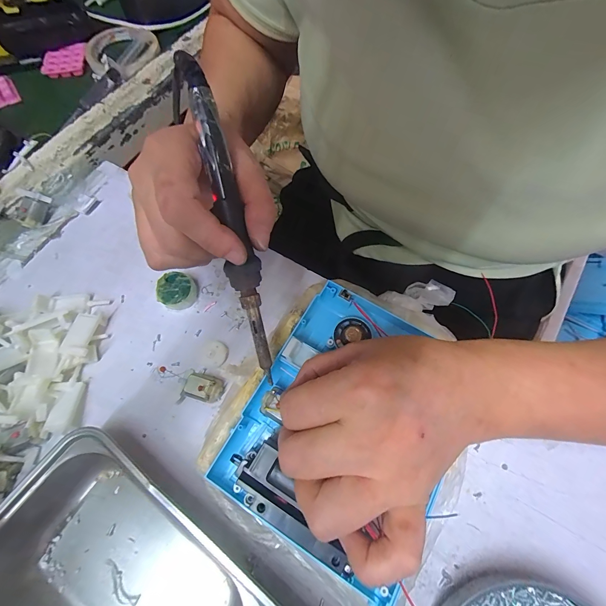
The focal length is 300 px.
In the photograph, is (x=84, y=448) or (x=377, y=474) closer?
(x=377, y=474)

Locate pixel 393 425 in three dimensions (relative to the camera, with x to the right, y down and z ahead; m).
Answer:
(0.041, 0.056, 0.139)

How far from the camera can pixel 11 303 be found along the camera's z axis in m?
0.281

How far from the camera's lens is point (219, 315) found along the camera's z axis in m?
0.279

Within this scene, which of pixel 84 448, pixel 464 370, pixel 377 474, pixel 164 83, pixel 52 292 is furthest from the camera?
pixel 164 83

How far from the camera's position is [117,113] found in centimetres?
35.6

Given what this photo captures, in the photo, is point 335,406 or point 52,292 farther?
point 52,292

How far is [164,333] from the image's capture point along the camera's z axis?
0.894 feet

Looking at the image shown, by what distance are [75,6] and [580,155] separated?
62.1 cm

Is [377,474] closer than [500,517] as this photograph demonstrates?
Yes

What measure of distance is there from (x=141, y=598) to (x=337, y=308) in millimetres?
238

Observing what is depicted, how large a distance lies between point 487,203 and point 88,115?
1.414ft

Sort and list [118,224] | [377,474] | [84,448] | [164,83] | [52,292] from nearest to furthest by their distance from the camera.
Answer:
1. [377,474]
2. [84,448]
3. [52,292]
4. [118,224]
5. [164,83]

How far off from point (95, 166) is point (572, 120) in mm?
418

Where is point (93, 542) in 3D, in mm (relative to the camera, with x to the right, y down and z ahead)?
(-147, 168, 213)

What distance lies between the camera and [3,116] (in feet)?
1.204

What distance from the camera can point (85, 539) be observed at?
0.699ft

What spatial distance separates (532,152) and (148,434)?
1.042 ft

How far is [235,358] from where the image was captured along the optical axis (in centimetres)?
26.3

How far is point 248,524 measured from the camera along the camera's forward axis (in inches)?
7.79

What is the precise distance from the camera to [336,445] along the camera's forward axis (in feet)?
0.461

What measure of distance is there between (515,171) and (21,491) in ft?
1.167

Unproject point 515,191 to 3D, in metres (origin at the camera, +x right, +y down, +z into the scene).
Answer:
(0.125, -0.065, 0.179)
